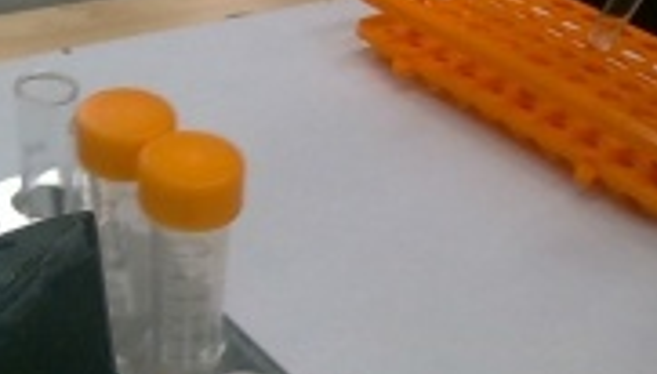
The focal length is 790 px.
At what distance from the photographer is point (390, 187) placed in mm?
393

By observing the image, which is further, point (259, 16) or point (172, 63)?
point (259, 16)

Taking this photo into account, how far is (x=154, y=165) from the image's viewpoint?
0.517ft

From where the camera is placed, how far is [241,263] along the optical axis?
13.16 inches

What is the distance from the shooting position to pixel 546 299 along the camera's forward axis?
0.335 m

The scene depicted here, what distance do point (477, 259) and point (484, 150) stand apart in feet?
0.330

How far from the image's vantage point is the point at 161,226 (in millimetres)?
161

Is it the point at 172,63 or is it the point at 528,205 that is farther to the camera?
the point at 172,63

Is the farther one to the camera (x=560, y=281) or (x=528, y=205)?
(x=528, y=205)

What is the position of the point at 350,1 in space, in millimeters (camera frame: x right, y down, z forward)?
(18, -137, 593)

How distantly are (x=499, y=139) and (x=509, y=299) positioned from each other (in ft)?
0.456

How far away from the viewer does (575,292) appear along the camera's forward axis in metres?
0.340

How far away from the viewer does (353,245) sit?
353 millimetres

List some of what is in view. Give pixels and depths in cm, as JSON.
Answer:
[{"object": "open uncapped tube", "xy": [45, 132], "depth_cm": 21.5}]

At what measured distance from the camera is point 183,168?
0.157 m

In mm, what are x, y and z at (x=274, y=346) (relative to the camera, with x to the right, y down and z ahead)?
(-20, 60, 296)

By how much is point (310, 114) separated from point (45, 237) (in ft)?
1.198

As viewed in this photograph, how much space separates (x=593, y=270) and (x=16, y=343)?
321mm
